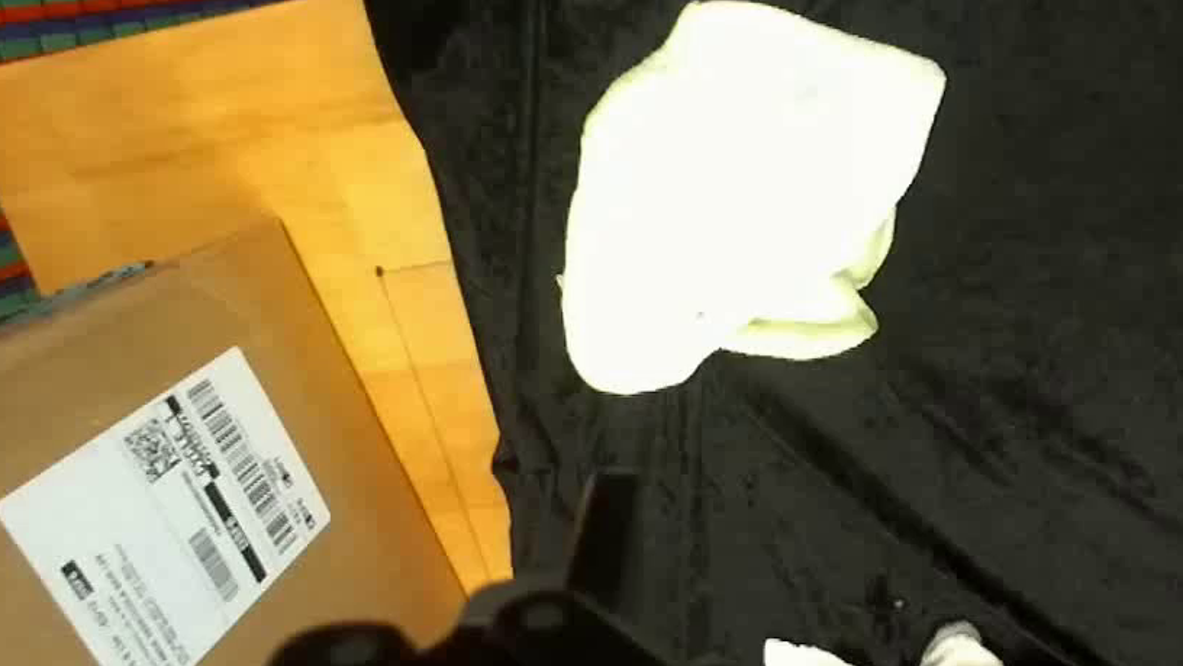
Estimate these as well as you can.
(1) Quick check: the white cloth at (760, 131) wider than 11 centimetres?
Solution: yes
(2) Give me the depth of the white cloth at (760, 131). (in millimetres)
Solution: 473 millimetres
